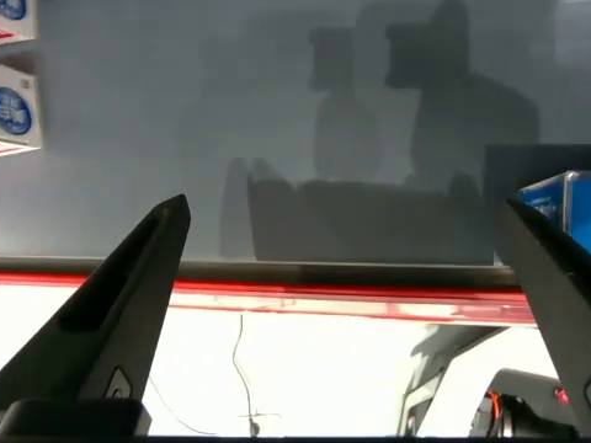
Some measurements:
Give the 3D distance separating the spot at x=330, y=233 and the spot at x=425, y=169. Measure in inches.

I'd say 1.8 in.

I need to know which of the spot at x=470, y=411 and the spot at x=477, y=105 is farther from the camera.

The spot at x=470, y=411, by depth.

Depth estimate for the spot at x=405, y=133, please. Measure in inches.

Maybe 6.3 in.

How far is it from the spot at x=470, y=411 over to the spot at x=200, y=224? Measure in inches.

That's roughly 32.5 in.

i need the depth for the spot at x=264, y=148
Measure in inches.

Close to 6.8 in.

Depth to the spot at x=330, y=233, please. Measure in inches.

The depth is 6.7 in.

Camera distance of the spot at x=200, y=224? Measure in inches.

7.0 in or so.

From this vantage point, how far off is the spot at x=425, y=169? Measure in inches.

It's about 6.3 in away.

